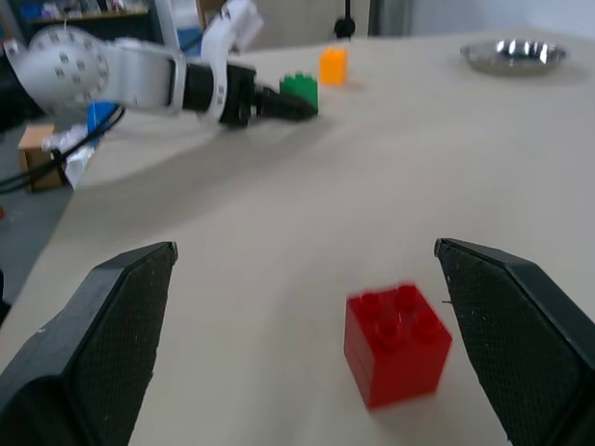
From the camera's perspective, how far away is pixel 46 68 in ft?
0.938

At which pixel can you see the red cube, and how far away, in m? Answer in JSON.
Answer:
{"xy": [397, 342], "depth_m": 0.142}

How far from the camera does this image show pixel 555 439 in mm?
62

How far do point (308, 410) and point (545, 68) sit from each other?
1.870 ft

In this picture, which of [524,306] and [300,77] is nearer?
[524,306]

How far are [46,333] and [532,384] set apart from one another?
82mm

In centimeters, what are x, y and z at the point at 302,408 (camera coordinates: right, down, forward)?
(0.2, 8.1, 16.4)

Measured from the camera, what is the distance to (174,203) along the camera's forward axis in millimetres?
301

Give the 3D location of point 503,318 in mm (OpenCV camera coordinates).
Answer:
(40, 19, 74)

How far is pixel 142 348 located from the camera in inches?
3.04

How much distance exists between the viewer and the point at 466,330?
8.9cm

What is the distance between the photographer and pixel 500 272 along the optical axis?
3.01 inches

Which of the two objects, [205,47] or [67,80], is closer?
[67,80]

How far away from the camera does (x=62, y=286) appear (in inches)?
9.18

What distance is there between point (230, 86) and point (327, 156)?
0.118 meters

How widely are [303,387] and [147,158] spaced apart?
11.00 inches

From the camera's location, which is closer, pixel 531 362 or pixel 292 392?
pixel 531 362

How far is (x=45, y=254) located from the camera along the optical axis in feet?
0.840
